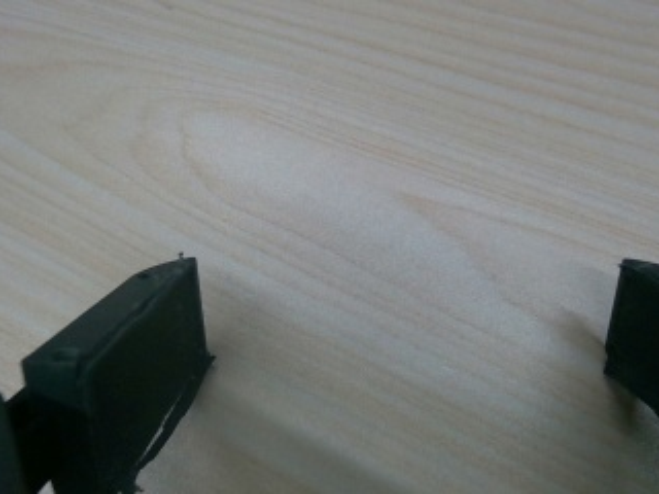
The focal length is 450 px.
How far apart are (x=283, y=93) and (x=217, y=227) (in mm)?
49

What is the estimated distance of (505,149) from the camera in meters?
0.121

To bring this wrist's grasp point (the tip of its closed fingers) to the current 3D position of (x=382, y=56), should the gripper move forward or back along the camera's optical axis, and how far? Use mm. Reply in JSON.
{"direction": "forward", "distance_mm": 31}

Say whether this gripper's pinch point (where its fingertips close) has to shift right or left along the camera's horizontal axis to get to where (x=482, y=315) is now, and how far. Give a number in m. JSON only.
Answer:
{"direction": "right", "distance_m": 0.018}

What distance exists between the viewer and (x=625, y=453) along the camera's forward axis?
0.278 ft

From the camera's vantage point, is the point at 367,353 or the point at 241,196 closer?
the point at 367,353

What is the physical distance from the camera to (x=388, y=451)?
0.089 m

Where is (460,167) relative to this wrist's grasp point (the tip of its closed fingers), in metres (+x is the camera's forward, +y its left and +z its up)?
(0.008, -0.018, 0.028)

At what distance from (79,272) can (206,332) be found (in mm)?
37

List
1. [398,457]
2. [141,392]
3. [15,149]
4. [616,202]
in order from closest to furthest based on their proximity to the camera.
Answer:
[141,392], [398,457], [616,202], [15,149]

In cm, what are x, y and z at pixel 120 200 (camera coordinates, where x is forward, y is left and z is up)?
(12.3, 5.5, 1.2)

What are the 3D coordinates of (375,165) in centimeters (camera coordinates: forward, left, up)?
(12.2, -1.3, 2.2)

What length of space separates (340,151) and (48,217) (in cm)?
7.9

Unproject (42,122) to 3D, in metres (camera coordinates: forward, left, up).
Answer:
(0.139, 0.085, 0.037)

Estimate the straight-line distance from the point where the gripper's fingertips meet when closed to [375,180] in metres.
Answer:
0.026

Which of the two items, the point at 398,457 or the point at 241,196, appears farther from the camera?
the point at 241,196

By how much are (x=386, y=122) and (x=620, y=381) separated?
88 millimetres

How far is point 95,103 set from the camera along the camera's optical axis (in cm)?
14.1

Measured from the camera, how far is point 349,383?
0.315ft

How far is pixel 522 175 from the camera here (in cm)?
11.7

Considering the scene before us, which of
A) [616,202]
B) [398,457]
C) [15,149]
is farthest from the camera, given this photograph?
[15,149]

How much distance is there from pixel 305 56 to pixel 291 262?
2.88 inches

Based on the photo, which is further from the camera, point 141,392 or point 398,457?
point 398,457

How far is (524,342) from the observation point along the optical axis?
97 mm

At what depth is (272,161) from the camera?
4.94 inches

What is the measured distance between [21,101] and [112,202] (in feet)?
0.175

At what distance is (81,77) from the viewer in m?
0.147
